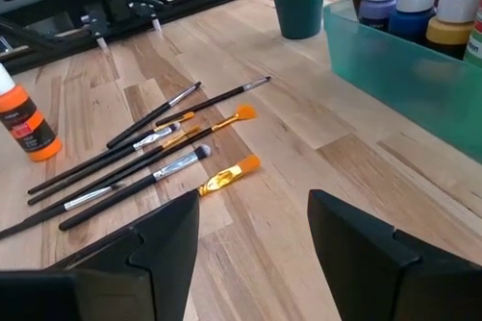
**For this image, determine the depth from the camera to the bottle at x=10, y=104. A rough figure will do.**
roughly 29 centimetres

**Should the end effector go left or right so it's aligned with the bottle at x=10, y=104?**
left

